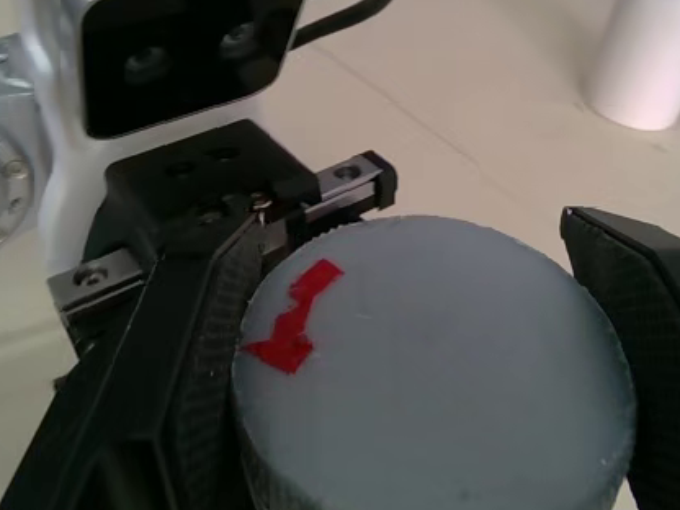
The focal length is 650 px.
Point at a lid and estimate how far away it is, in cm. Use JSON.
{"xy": [430, 419], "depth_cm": 7.0}
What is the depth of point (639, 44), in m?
0.470
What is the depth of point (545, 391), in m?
0.073
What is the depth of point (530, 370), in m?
0.075
